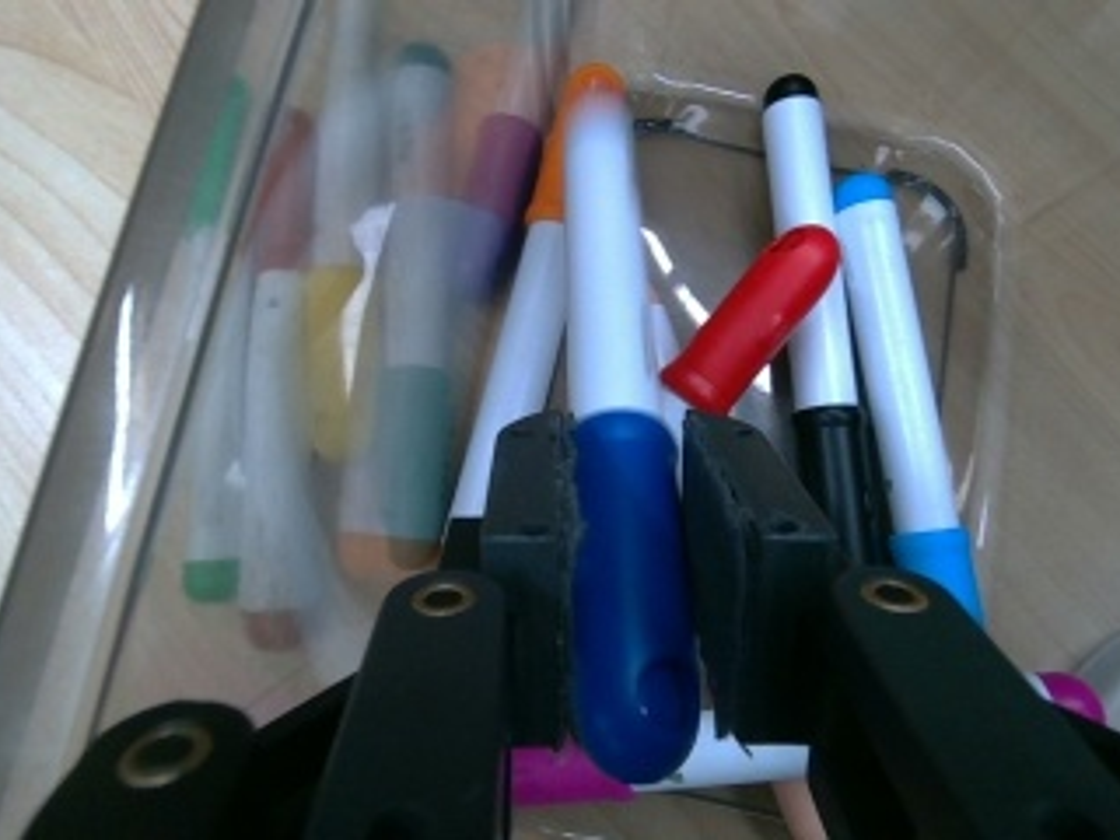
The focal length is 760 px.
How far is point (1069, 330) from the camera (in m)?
0.20
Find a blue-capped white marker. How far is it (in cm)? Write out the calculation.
Pixel: (932, 540)
Opposite edges: (870, 409), (932, 395)
Apparent span = sqrt((932 - 870)^2 + (409 - 395)^2) = 64 px
Real span: about 1.4 cm
Depth = focal length * real span / apparent span = 760 * 1.4 / 64 = 16.6 cm
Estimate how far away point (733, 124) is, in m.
0.21
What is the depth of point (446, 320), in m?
0.19
